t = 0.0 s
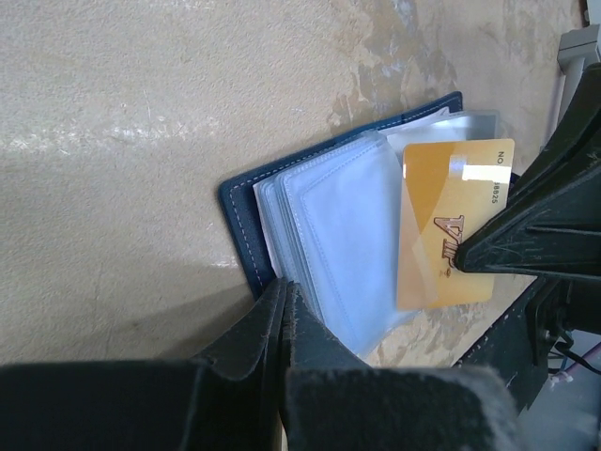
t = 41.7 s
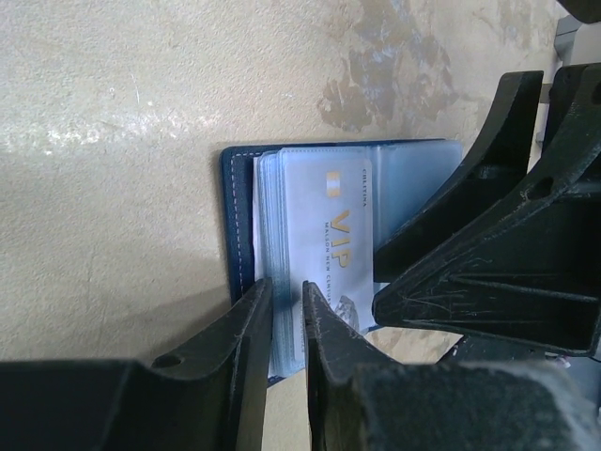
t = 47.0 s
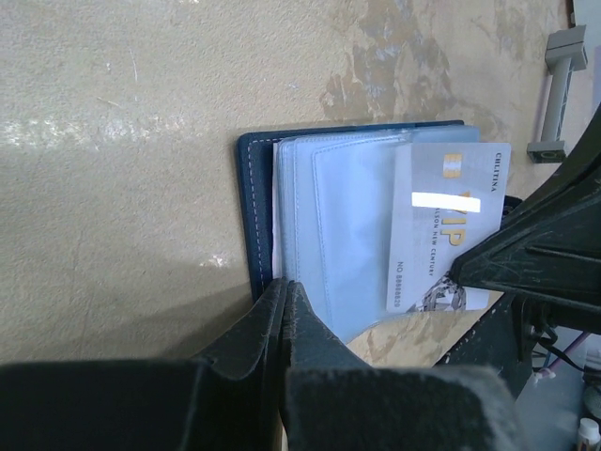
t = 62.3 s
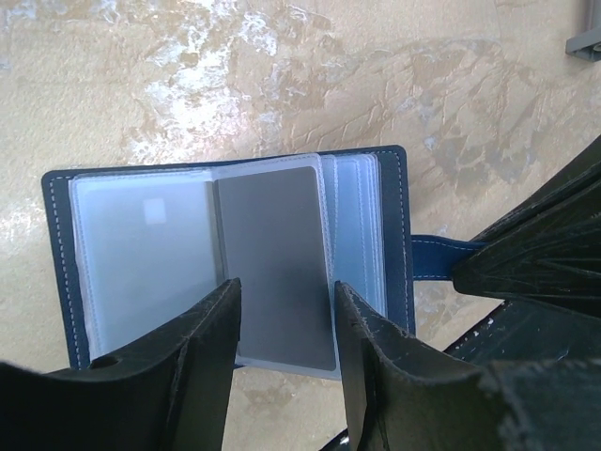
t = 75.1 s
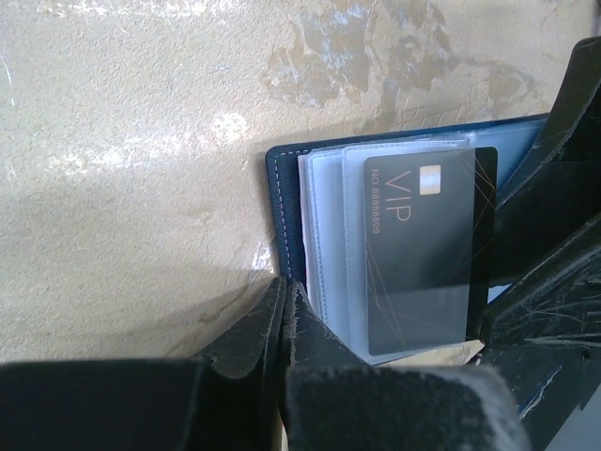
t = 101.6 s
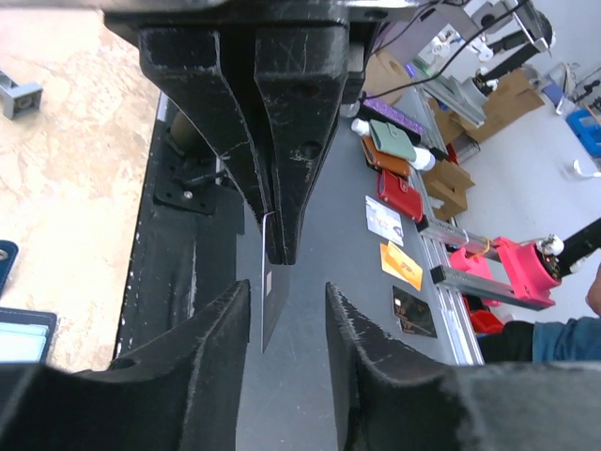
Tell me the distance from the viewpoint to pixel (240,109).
4.3 in
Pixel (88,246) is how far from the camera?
13.4 in
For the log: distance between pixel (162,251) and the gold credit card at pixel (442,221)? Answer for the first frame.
5.0 in
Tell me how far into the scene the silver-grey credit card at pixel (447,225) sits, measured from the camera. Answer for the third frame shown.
6.9 in
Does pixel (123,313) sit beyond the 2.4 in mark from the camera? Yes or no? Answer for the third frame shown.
Yes
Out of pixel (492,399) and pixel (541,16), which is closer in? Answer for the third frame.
Pixel (492,399)
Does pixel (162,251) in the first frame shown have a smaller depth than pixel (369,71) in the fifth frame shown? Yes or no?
Yes
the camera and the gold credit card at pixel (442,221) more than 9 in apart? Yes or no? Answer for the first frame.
No
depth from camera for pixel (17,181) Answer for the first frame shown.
3.7 in
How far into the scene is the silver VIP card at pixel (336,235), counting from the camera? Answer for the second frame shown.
6.4 in
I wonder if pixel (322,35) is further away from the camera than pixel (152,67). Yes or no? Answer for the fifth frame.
Yes
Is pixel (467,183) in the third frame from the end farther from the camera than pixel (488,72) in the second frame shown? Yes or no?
No
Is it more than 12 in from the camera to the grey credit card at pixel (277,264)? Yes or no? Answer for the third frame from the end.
No
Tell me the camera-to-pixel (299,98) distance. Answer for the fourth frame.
7.3 in
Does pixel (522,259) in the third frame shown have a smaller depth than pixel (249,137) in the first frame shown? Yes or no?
No
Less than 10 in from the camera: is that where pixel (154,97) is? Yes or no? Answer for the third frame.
Yes
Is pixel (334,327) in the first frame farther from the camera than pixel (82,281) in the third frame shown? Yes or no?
Yes
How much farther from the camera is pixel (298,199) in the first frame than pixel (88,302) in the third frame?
1.3 in
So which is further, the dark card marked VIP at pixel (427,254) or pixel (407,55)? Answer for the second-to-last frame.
Pixel (407,55)
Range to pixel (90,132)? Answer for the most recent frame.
15.8 in
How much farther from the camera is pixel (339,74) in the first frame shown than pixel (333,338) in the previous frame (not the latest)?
3.2 in
